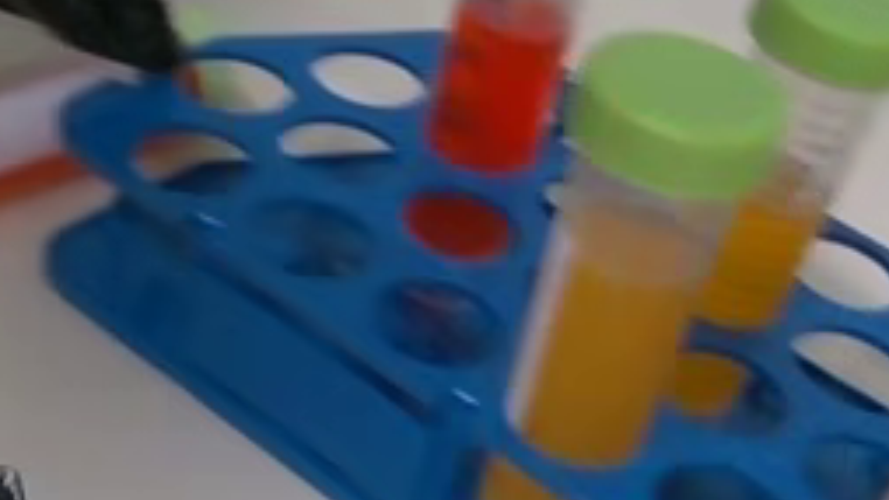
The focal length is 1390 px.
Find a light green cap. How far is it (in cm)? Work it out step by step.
Position in the image: (680, 113)
Endpoints: (577, 83), (776, 149)
Size in the image = sqrt((776 - 577)^2 + (149 - 83)^2) = 210 px
True size: about 3.5 cm
Distance from the camera = focal length * true size / size in the image = 1390 * 3.5 / 210 = 23.2 cm
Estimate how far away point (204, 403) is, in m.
0.323
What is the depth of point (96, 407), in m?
0.317
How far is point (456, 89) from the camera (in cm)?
32.9
